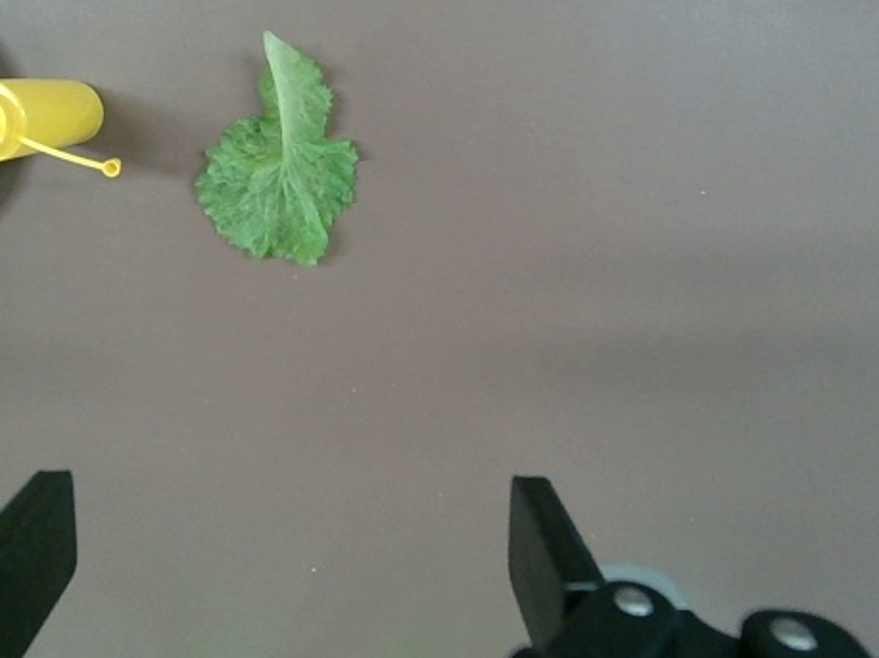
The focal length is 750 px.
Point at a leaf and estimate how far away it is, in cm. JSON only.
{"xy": [273, 190], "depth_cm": 56.1}
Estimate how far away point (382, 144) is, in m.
0.57
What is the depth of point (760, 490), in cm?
61.7
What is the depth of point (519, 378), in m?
0.60
